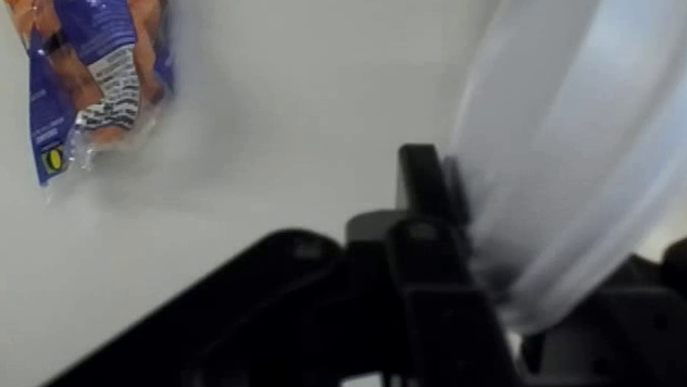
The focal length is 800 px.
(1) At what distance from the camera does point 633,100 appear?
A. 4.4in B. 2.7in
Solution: A. 4.4in
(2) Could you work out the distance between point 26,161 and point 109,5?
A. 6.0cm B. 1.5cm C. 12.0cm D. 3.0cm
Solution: C. 12.0cm
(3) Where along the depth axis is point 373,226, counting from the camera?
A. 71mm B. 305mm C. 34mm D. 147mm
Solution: D. 147mm
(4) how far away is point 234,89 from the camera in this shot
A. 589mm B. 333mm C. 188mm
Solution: B. 333mm
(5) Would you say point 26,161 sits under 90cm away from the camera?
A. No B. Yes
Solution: B. Yes
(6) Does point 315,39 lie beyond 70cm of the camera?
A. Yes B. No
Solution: B. No
